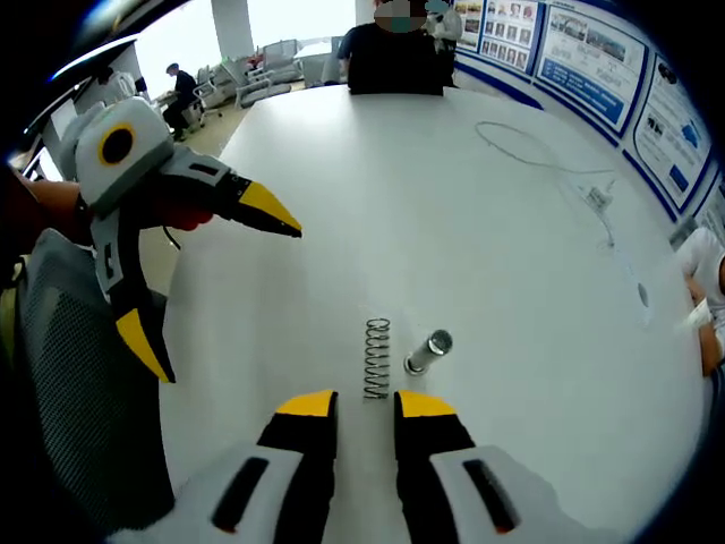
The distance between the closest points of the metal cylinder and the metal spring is 1 centimetre.
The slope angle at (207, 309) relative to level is 0 deg.
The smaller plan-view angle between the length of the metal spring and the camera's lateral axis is 87 deg.
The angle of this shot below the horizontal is 59 deg.
